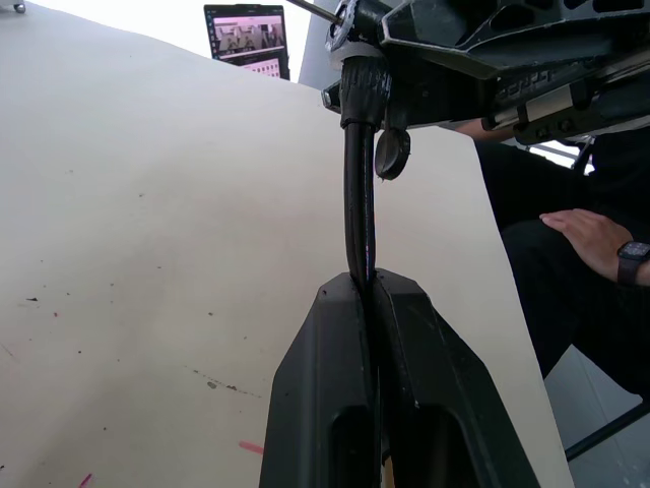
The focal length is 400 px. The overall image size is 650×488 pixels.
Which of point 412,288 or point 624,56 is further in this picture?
point 624,56

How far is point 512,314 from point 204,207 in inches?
8.49

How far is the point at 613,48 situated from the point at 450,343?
87 mm

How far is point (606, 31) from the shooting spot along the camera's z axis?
9.2 centimetres

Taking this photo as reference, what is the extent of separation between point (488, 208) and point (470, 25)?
325 mm

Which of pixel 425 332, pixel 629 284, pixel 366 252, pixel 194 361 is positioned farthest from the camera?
pixel 629 284

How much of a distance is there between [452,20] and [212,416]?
0.514 ft

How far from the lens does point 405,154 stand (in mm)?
102

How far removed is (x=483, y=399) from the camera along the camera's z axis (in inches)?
2.40

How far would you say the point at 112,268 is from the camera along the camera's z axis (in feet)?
0.668

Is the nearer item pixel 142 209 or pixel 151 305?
pixel 151 305

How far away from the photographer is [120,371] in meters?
0.162

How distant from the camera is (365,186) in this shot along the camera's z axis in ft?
0.308

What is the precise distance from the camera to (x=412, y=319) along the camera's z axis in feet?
0.233

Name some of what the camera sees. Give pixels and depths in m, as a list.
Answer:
- hose [356,202]: 0.093 m

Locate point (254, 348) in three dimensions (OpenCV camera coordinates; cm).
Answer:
(-3.4, 5.0, 19.1)

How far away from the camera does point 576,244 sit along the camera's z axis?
61.8cm

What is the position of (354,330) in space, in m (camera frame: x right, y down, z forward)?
(0.005, 0.015, 0.070)
